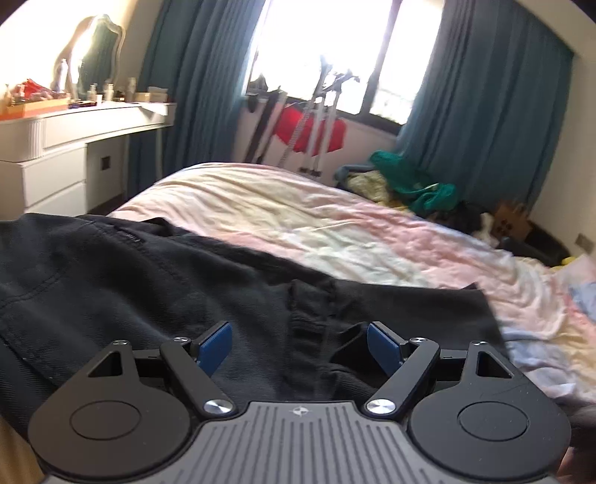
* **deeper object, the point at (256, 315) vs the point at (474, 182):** the point at (474, 182)
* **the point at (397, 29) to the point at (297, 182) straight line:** 189.5 cm
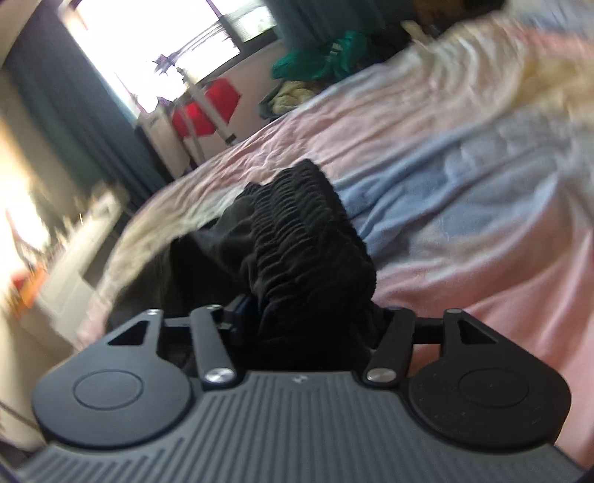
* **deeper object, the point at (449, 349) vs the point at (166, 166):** the point at (166, 166)
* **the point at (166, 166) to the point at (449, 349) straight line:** 131.0 cm
